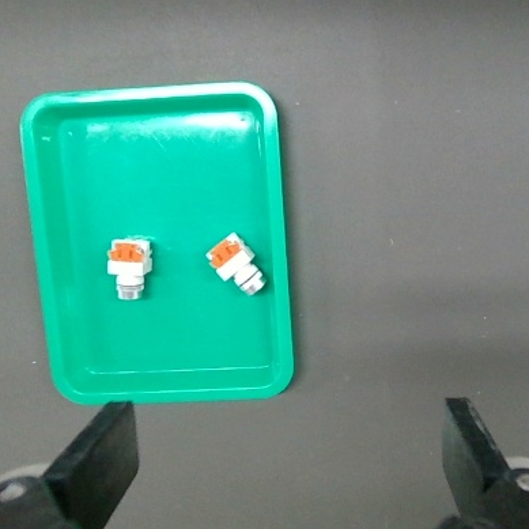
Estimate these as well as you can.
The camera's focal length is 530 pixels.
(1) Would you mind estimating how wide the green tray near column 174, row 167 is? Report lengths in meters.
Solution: Just about 0.263 m.
